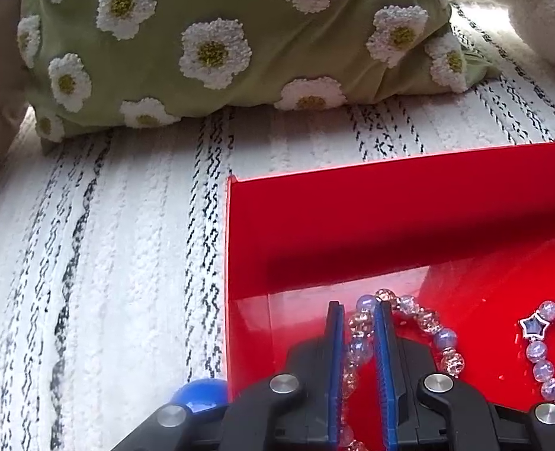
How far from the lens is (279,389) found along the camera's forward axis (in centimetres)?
7.9

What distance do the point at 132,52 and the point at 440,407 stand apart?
243 millimetres

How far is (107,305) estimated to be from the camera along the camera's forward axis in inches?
7.24

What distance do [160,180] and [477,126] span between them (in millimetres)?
215

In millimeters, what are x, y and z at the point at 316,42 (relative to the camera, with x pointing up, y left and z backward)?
(110, -19, -198)

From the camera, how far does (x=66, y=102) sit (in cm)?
23.0

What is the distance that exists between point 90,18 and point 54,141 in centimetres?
13.0

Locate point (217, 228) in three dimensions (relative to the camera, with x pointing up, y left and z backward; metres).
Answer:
(-0.001, 0.033, -0.200)

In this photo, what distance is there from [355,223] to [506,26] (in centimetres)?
34.2

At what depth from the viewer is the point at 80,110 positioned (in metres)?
0.236

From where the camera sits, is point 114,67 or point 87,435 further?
point 114,67

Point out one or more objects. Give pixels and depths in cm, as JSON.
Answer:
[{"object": "red tray", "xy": [412, 214], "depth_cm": 15.6}]

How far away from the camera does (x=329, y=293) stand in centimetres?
16.4

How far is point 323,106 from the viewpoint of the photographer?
23.1 cm

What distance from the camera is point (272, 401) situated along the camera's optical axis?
0.245ft

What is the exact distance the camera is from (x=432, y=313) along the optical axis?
14.5 cm

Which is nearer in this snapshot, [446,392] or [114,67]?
[446,392]

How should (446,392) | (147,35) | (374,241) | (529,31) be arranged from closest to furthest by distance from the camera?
(446,392) < (374,241) < (147,35) < (529,31)
